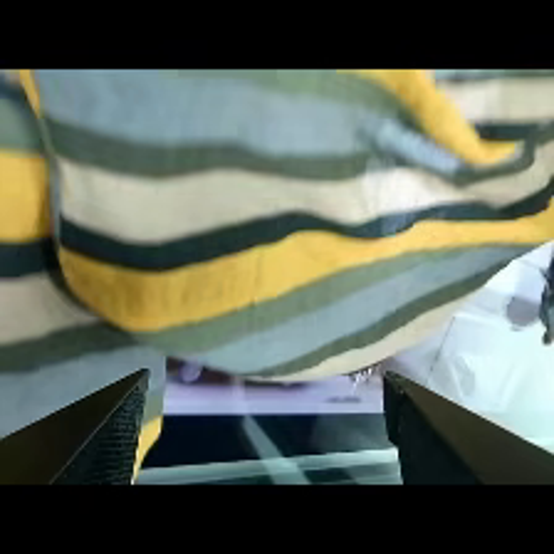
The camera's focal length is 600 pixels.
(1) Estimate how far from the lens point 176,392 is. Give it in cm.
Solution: 37.1 cm
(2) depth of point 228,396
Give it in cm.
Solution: 40.2 cm
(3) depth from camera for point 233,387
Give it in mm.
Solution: 401 mm
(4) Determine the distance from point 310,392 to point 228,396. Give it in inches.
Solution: 3.1 in
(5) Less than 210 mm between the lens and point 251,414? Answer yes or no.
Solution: no
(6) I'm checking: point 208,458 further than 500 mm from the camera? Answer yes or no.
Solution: no
